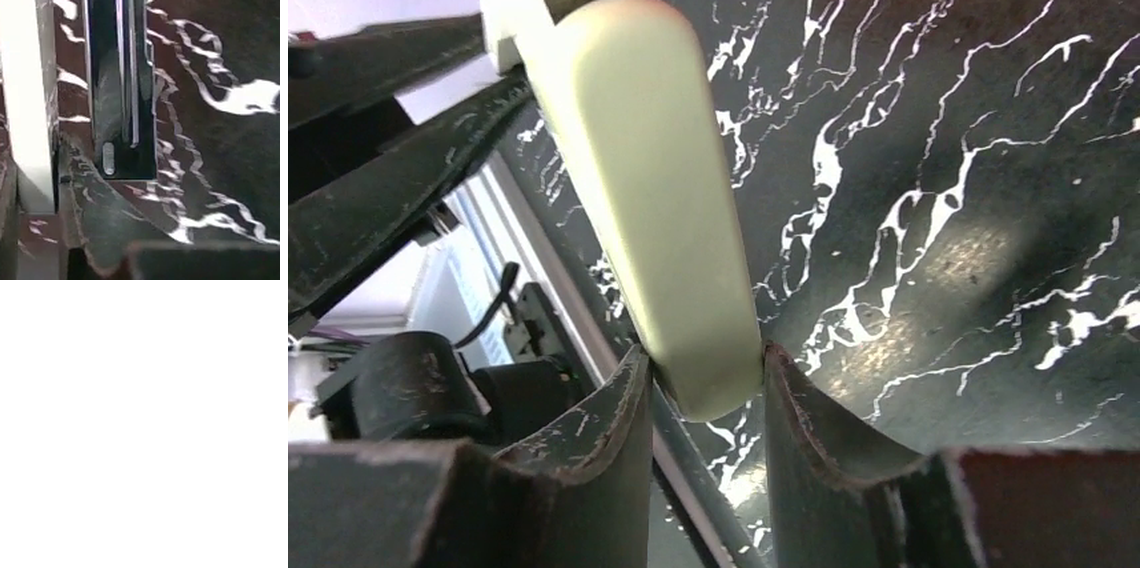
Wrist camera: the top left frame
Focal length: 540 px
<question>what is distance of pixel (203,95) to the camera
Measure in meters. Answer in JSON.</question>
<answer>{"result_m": 0.257}</answer>
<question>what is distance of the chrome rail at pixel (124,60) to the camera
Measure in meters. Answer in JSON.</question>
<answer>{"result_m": 0.116}</answer>
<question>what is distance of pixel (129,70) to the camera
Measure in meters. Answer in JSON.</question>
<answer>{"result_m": 0.116}</answer>
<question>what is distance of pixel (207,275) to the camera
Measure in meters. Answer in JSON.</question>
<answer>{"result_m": 0.039}</answer>
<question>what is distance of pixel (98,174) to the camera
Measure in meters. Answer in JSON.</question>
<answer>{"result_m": 0.113}</answer>
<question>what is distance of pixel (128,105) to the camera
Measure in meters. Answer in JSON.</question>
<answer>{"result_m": 0.119}</answer>
